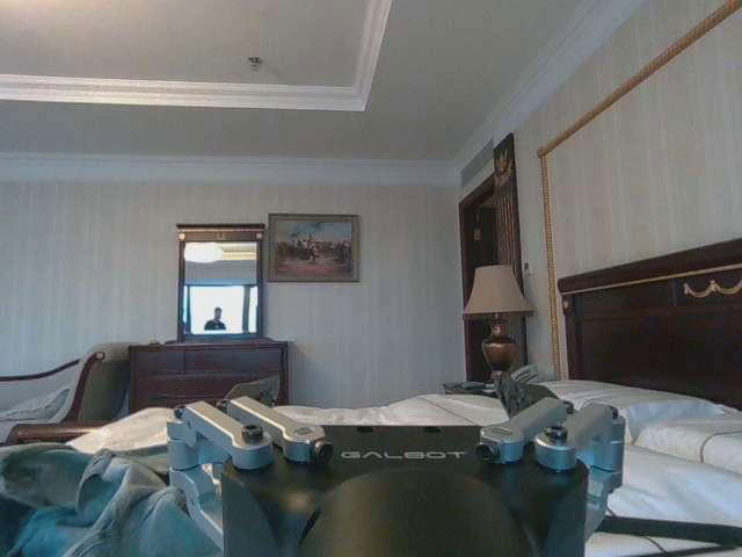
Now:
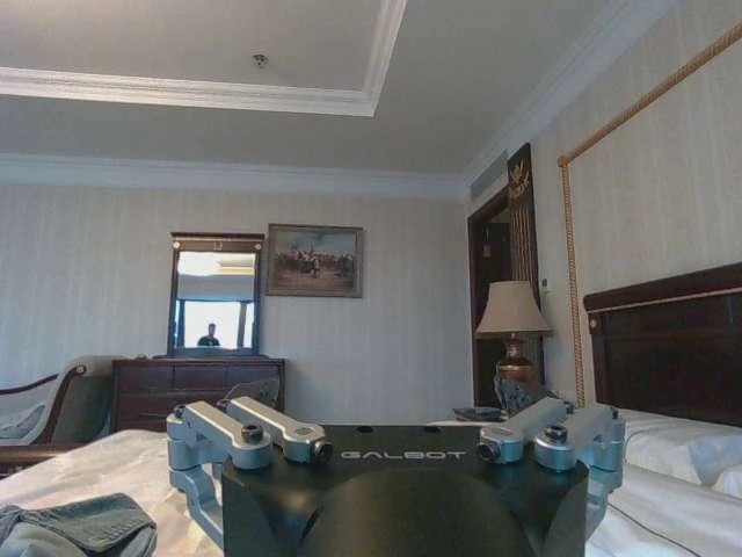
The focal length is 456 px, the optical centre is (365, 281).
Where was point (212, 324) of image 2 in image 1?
[218, 308]
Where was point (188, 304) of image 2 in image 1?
[194, 289]
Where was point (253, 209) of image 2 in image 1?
[253, 199]
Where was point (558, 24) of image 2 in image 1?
[533, 25]
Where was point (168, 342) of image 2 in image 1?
[178, 328]
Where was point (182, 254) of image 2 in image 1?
[188, 245]
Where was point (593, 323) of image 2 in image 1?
[565, 304]
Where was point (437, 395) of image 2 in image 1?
[432, 371]
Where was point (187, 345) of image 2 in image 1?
[195, 329]
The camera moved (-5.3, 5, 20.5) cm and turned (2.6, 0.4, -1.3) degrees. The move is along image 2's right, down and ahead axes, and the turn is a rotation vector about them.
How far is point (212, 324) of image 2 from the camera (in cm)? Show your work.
Match in image 1: (218, 308)
Lens distortion: small
Without the rotation = (218, 308) rotated by (-2.6, -0.4, 1.3) degrees = (213, 326)
Shift in y = 326 − 324 = 2 px, too small to triangulate
Estimated depth ≈ 358.8 cm
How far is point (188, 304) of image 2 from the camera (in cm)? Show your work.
Match in image 1: (194, 289)
Lens distortion: small
Without the rotation = (194, 289) rotated by (-2.6, -0.4, 1.3) degrees = (190, 306)
Shift in x = 190 − 188 = 2 px, too small to triangulate
Estimated depth ≈ 358.5 cm
